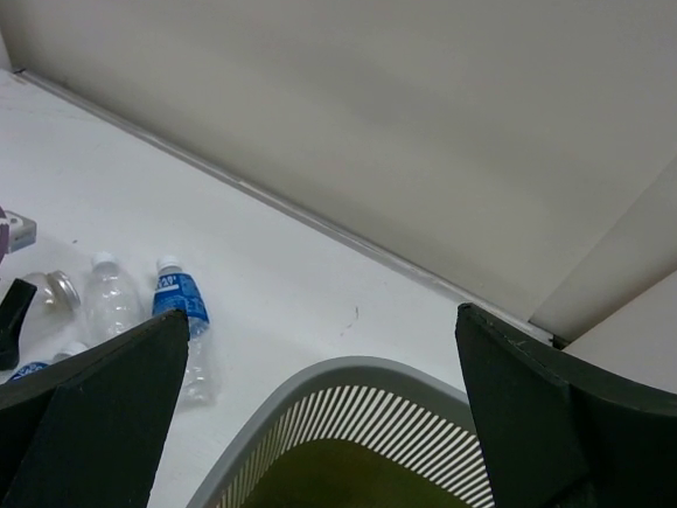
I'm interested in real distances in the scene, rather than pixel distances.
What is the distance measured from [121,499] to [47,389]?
0.119 feet

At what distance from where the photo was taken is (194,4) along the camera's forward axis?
709 millimetres

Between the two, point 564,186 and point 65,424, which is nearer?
point 65,424

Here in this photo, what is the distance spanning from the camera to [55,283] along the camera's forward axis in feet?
1.964

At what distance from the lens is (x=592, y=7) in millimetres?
518

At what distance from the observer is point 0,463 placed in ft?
0.216

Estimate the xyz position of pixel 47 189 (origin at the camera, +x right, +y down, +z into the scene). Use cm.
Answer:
(-45.4, -10.0, 71.2)

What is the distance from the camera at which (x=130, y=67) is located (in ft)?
2.731

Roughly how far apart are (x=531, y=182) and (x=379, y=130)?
23.7 centimetres

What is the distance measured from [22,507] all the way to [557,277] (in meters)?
0.776

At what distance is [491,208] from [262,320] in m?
0.387

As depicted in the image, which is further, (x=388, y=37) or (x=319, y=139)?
(x=319, y=139)

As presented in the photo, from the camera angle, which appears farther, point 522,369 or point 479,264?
point 479,264

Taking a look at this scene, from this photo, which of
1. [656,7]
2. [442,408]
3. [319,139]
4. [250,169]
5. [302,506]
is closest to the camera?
[442,408]

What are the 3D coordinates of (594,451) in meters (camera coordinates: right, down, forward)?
(0.039, 0.030, 0.069)

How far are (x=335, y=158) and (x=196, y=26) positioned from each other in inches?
11.92

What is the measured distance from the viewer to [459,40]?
592 mm

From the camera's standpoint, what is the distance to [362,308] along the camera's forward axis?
28.12 inches

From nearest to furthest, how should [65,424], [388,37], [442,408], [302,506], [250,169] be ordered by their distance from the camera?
[65,424] < [442,408] < [302,506] < [388,37] < [250,169]

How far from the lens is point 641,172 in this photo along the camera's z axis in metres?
0.597

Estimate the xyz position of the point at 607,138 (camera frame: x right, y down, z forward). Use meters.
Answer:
(0.346, -0.149, 0.588)

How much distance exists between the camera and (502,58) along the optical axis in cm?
58.4

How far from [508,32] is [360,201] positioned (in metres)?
0.346
